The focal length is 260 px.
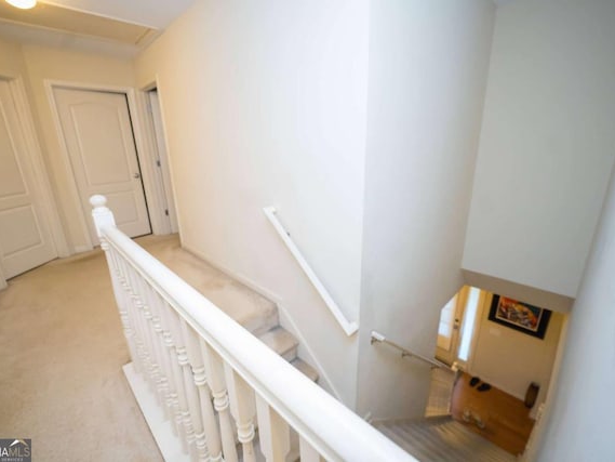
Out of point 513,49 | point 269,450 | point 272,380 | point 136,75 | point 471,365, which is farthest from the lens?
point 471,365

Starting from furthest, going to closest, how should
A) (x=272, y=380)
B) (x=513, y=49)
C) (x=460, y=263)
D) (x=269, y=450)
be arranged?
1. (x=460, y=263)
2. (x=513, y=49)
3. (x=269, y=450)
4. (x=272, y=380)

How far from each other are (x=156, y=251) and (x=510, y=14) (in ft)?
14.3

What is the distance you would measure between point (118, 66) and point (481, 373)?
26.0ft

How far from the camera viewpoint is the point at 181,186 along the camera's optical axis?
10.3 ft

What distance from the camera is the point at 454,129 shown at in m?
2.12

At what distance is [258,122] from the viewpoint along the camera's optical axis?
1.90 metres

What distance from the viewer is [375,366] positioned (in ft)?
6.56

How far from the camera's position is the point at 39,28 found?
2567mm

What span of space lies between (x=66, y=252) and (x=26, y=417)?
2650 mm

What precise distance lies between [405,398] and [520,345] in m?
3.47

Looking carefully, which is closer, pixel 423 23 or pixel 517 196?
pixel 423 23

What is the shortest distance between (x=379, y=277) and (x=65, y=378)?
2.10 m

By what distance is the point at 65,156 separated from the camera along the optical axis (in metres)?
3.26

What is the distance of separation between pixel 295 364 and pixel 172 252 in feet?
7.05

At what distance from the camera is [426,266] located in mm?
2342

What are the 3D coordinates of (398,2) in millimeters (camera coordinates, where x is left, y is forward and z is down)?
(-456, 1332, -1146)

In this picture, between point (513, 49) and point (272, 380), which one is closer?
point (272, 380)

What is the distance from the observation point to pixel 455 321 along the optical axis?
5583mm

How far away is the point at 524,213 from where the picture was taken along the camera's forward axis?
8.10 feet

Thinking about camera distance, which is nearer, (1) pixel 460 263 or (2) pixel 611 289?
(2) pixel 611 289

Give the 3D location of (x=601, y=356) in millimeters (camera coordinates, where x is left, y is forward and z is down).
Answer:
(-1036, 931, 442)

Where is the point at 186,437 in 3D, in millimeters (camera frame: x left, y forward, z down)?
(497, 1087, 848)
